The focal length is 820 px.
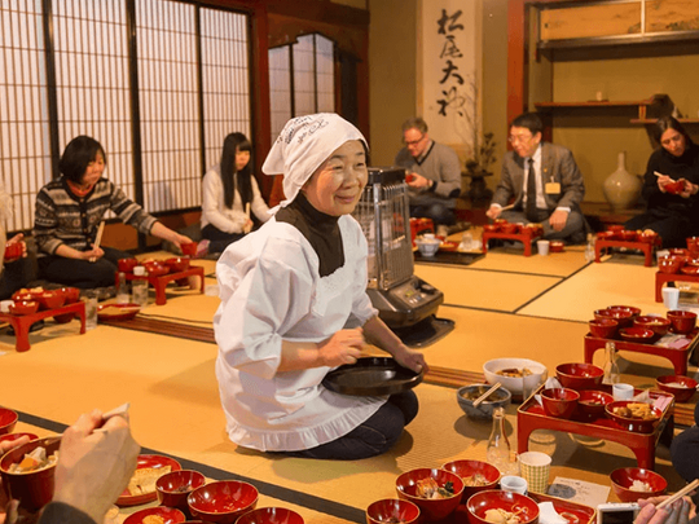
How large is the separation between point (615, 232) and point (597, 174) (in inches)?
103

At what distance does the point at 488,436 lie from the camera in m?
2.95

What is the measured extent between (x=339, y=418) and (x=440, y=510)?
70cm

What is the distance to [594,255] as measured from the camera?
6.30 m

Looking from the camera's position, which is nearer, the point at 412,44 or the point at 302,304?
the point at 302,304

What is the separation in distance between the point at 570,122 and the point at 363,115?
8.01ft

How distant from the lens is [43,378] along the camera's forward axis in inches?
143

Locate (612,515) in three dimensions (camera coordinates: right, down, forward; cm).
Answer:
(63, 61, 198)

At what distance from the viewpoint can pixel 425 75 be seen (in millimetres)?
9346

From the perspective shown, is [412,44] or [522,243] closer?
[522,243]

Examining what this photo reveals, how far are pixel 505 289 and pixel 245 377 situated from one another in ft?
9.63

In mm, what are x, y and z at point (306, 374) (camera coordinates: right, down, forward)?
(-143, 370, 2695)

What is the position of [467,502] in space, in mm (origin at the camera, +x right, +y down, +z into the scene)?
(301, 613, 2097)

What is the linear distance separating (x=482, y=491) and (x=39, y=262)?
3.75m

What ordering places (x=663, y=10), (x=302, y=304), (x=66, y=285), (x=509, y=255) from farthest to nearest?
1. (x=663, y=10)
2. (x=509, y=255)
3. (x=66, y=285)
4. (x=302, y=304)

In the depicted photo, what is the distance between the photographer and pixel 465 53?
9026 millimetres

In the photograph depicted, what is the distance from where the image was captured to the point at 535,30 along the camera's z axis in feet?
27.8

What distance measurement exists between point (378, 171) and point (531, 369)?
1205 mm

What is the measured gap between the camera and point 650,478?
7.58 feet

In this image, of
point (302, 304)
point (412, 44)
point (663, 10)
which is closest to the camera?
point (302, 304)

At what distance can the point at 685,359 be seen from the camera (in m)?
3.38

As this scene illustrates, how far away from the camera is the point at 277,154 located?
109 inches

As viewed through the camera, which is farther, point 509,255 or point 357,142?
point 509,255
